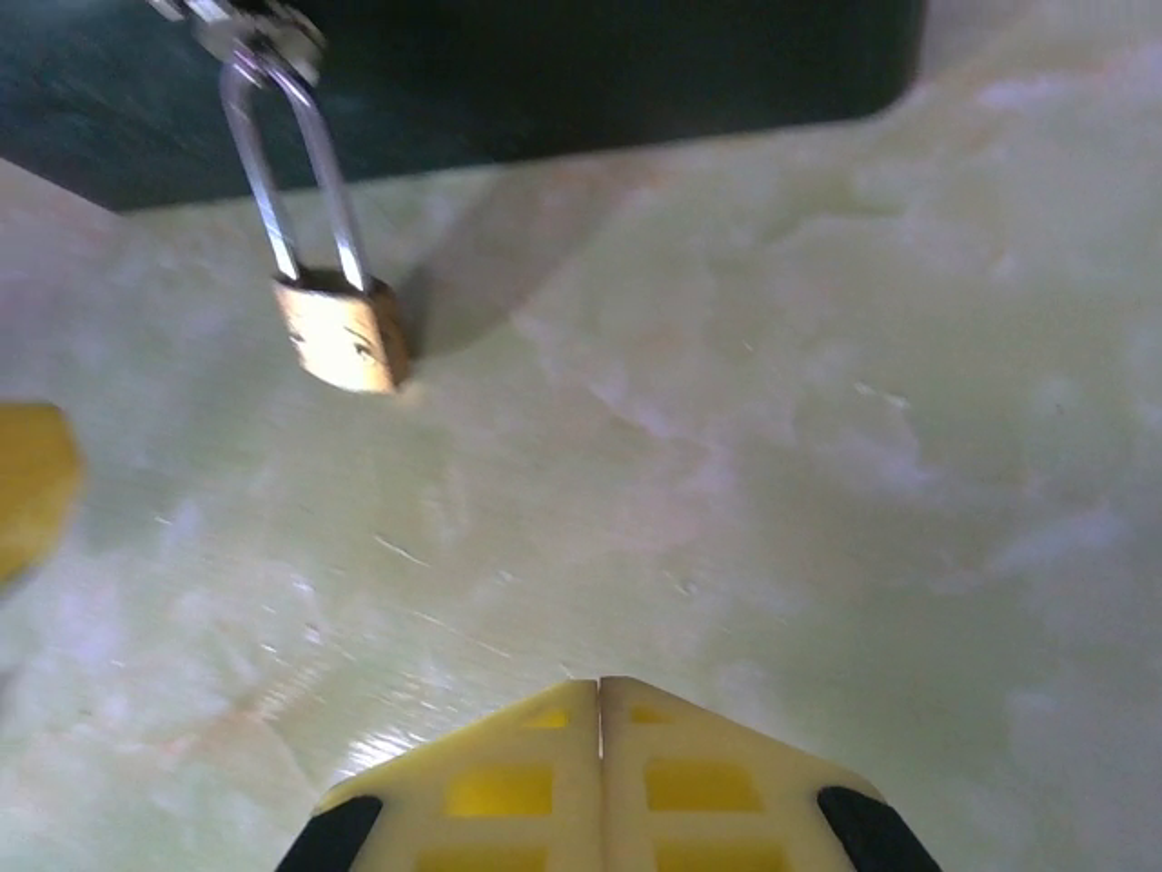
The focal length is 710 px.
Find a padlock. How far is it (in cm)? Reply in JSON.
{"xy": [340, 313], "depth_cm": 15.9}
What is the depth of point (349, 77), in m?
0.145
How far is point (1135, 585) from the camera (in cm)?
12.2
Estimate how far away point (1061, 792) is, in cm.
12.1
